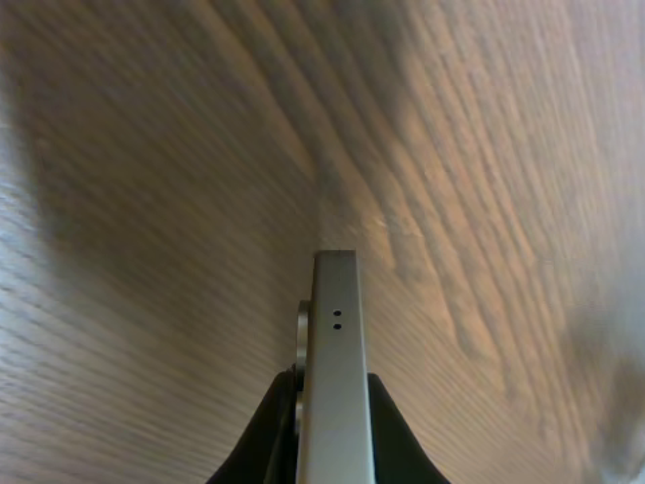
(1) Estimate the true distance between the spot at pixel (476,26) and the spot at pixel (566,265). Answer in m. Tell me briefly.
Solution: That's roughly 0.175 m.
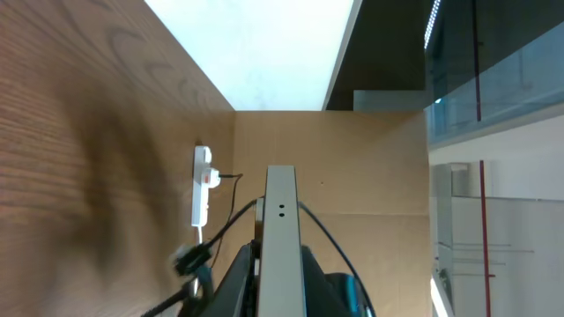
(2) Estimate the true distance between the spot at pixel (523,161) and the spot at pixel (225,124). Answer in m. Tell me briefly.
Solution: That's roughly 2.791 m.
